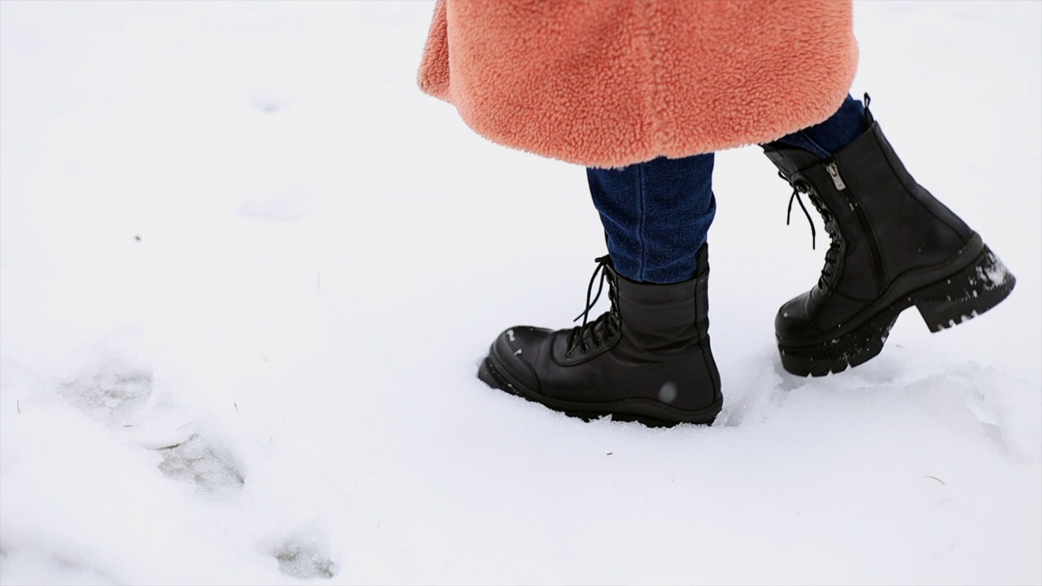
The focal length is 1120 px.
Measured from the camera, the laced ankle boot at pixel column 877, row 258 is 122 centimetres away.
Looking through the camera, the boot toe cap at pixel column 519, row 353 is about 133 centimetres away.
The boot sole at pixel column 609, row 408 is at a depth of 130 centimetres.
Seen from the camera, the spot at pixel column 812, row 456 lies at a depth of 122 centimetres.
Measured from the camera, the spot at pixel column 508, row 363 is 133 centimetres away.
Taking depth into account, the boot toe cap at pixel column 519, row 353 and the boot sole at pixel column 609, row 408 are 13 centimetres apart.
